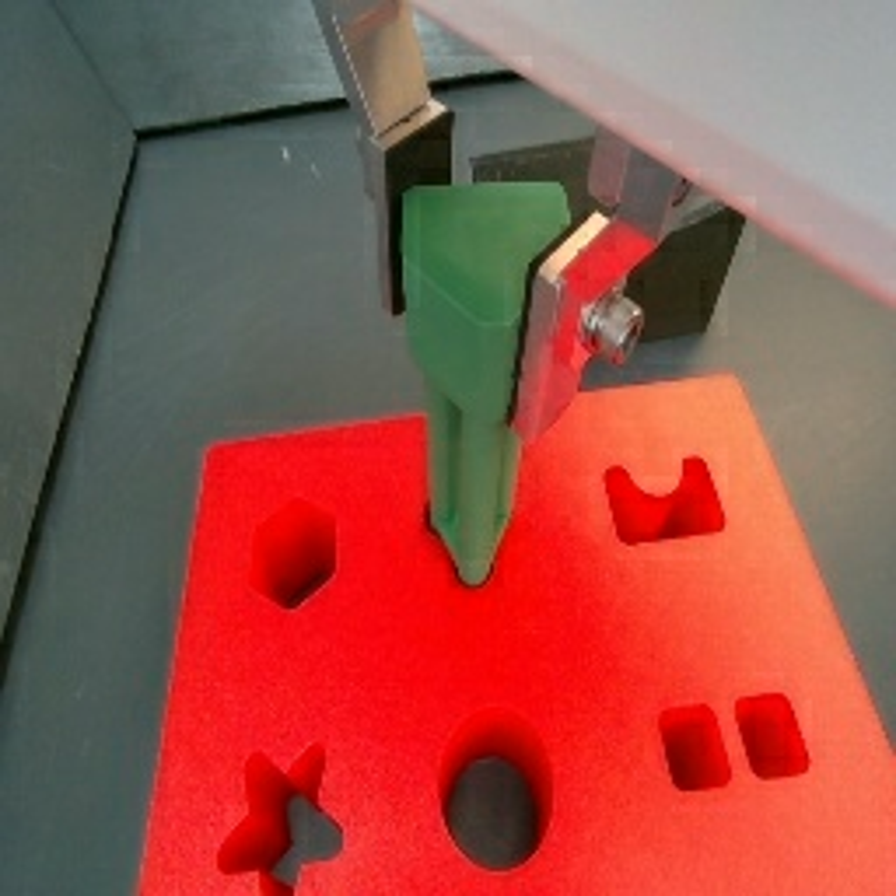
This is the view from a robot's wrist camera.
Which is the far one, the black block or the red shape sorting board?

The black block is further.

